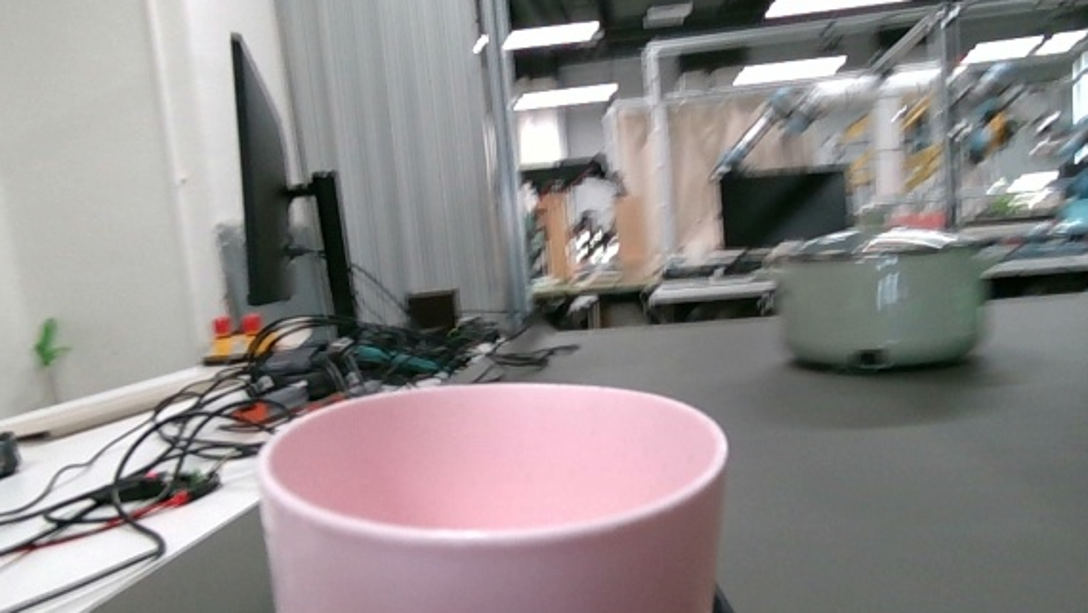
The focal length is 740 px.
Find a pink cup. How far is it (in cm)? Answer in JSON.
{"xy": [493, 552], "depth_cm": 8.3}
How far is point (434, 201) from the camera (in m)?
2.742
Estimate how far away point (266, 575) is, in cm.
44.2
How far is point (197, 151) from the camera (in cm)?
227.0
